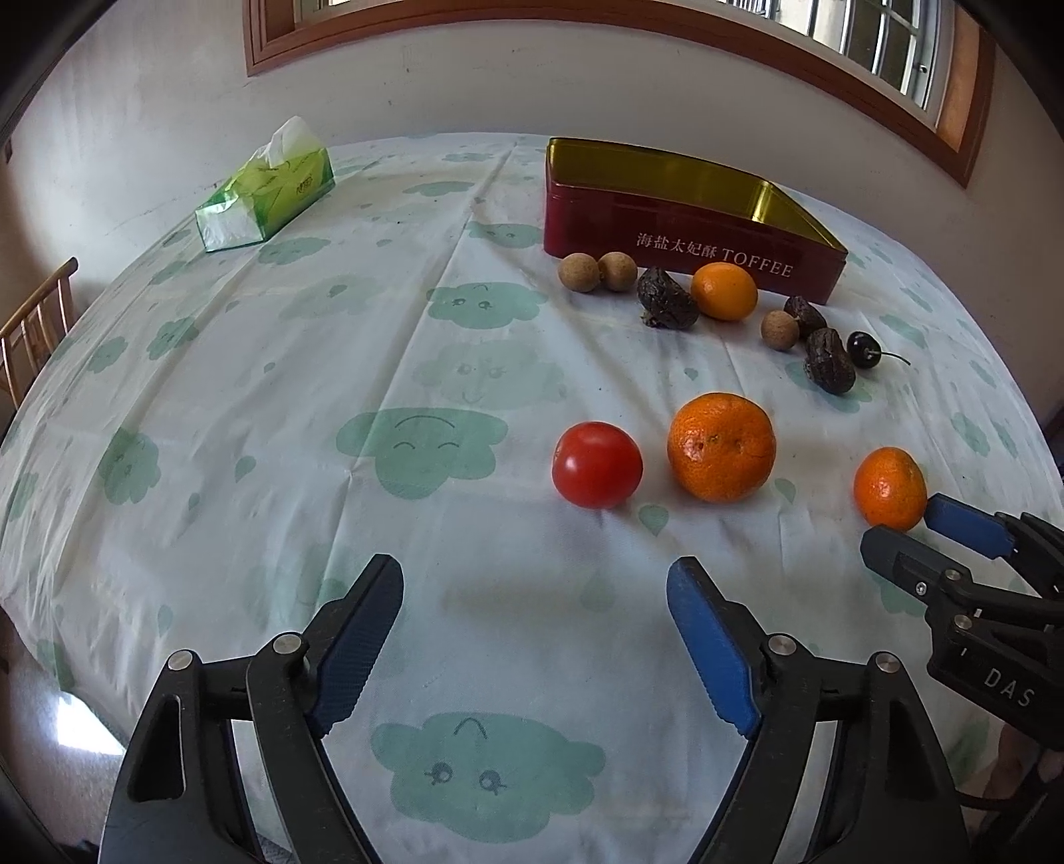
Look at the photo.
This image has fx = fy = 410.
If a laser pointer held at the worktop at (266, 399) put its dot on the tomato at (597, 464), in which direction across the image was it shining, left or right?
(a) left
(b) right
(b)
If this photo were mirrored horizontally, would the worktop at (266, 399) appear to the left or right of the tomato at (597, 464)?
(a) right
(b) left
(a)
